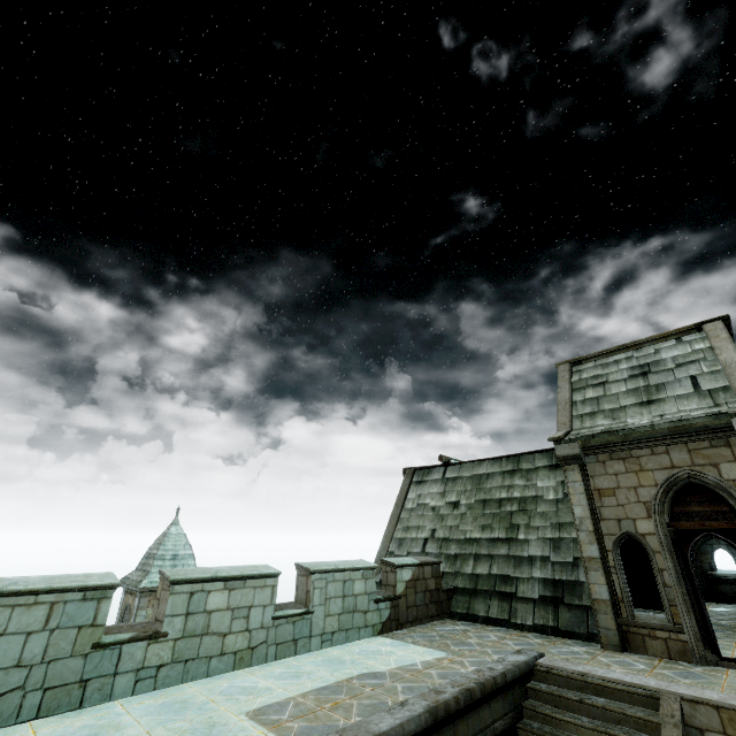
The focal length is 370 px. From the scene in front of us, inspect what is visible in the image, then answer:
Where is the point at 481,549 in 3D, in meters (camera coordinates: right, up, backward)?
(4.00, -6.40, -13.00)

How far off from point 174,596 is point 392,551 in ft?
34.2

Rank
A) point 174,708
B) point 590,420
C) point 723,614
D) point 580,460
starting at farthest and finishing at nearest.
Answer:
point 723,614 → point 590,420 → point 580,460 → point 174,708

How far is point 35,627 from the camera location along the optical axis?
17.9 feet

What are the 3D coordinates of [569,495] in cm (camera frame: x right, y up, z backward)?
(551, -347, -1005)

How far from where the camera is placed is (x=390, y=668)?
7289mm

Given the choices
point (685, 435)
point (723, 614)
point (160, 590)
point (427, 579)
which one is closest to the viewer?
point (160, 590)

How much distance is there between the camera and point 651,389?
10.4 metres

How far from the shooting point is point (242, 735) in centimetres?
482

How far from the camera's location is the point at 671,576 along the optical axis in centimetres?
820

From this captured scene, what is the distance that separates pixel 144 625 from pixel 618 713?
849 cm

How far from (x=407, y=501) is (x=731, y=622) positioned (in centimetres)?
1117

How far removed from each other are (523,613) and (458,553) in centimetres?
309

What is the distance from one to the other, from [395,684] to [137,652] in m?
4.44

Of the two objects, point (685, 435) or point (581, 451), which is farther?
point (581, 451)

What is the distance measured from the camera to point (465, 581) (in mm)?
12461

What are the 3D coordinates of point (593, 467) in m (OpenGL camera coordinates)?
(6.10, -2.69, -9.94)

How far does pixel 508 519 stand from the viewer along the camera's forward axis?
43.4 ft

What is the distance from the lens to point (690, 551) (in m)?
8.27

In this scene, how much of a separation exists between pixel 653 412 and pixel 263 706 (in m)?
10.9

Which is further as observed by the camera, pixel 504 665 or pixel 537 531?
pixel 537 531

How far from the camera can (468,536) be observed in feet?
45.0
